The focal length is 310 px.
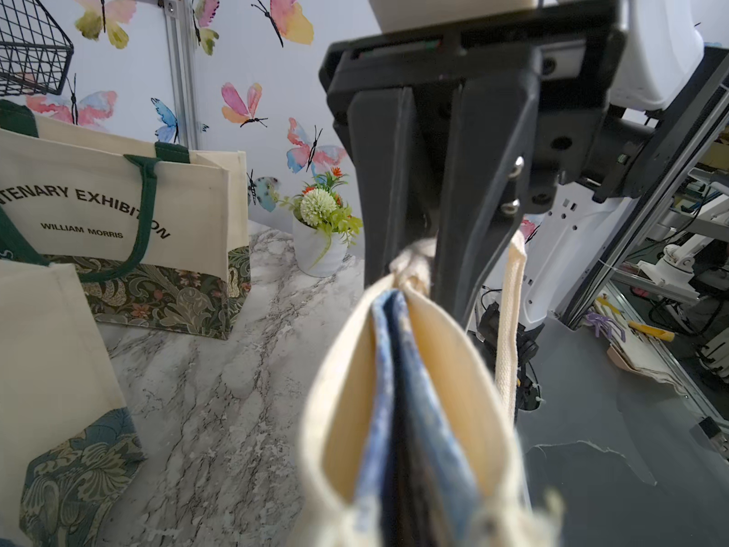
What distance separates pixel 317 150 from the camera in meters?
0.727

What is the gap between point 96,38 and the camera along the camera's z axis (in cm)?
54.6

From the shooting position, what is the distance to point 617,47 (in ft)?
0.257

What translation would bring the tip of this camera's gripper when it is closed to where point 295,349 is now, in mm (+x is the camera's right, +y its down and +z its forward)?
(-118, 65, 413)

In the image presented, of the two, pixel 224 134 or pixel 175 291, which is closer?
pixel 175 291

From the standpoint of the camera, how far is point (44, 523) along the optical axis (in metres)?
0.263

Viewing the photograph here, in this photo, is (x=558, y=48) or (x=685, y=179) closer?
(x=558, y=48)

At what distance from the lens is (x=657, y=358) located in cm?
68.5

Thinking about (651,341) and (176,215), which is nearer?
(176,215)

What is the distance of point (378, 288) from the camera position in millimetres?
80

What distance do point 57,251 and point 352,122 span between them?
478mm

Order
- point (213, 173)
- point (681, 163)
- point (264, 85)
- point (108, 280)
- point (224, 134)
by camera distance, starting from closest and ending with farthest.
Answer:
point (213, 173) < point (108, 280) < point (681, 163) < point (264, 85) < point (224, 134)

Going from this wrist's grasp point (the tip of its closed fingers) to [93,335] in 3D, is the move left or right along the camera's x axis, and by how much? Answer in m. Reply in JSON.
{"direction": "left", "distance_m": 0.210}

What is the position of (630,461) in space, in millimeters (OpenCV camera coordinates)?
(441, 290, 467)

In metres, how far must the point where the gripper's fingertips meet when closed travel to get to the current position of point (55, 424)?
0.288

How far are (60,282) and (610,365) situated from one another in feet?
2.933

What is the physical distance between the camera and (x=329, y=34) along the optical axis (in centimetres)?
61.8

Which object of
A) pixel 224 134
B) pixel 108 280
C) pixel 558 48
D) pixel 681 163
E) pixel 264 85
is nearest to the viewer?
pixel 558 48

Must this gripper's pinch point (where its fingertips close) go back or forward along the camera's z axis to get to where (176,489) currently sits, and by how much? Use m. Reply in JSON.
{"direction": "forward", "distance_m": 0.238}

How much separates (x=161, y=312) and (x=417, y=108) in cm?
49.6

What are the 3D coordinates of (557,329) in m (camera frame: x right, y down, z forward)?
(0.475, 0.128, 0.713)

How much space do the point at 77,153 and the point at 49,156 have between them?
0.089 ft

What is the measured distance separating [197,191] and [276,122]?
1.312ft

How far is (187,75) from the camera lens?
0.699 metres

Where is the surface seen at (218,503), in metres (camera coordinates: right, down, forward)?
(-0.152, 0.226, 0.329)

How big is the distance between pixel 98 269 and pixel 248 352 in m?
0.211

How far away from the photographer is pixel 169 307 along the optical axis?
46.4 centimetres
